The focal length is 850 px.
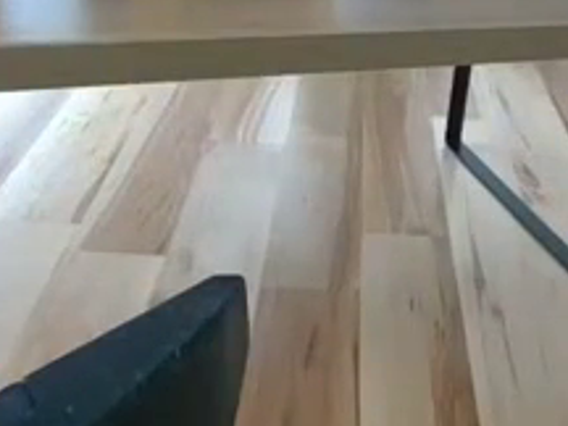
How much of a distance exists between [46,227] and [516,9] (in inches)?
9.99

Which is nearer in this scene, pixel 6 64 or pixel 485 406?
pixel 6 64

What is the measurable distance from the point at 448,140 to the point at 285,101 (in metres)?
0.11

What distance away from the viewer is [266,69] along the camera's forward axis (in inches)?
9.21

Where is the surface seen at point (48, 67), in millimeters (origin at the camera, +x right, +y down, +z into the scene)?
(-56, -36, 219)

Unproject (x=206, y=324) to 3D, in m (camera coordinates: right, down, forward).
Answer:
(-0.008, 0.012, 0.094)

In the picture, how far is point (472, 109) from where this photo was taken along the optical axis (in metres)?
0.55

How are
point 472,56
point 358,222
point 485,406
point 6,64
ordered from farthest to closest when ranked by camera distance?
point 358,222, point 485,406, point 472,56, point 6,64

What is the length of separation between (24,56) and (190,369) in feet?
0.48

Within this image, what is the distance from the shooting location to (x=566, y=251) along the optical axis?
40.7 centimetres

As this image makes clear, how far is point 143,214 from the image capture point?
43.4 centimetres

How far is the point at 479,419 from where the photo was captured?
0.31 metres

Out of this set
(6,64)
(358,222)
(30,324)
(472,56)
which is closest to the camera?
(6,64)

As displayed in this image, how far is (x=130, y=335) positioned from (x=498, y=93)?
0.53 meters

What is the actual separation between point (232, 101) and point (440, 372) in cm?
27.3

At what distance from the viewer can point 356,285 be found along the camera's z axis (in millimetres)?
385

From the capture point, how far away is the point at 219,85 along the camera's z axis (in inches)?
22.61

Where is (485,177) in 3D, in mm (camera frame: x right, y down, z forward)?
(114, -20, 471)

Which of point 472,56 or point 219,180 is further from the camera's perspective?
point 219,180

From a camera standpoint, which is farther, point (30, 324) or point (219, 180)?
point (219, 180)

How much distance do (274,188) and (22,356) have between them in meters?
0.16

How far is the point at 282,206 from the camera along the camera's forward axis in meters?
0.44

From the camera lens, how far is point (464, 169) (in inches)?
19.04
